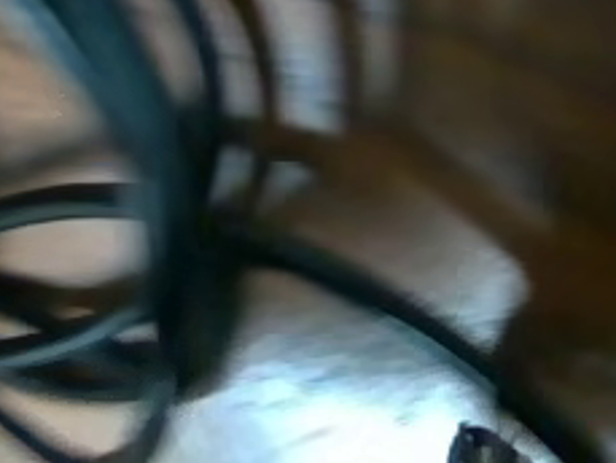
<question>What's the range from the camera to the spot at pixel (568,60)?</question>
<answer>91 millimetres</answer>
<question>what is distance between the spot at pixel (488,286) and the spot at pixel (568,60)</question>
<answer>26 millimetres</answer>
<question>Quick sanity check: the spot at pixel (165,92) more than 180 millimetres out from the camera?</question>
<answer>nope</answer>
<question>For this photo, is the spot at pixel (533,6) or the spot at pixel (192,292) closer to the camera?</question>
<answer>the spot at pixel (533,6)</answer>
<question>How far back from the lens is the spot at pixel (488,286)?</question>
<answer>102 millimetres</answer>
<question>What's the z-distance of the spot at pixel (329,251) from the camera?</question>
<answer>108 millimetres</answer>
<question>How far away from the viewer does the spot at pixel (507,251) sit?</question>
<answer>100 millimetres</answer>
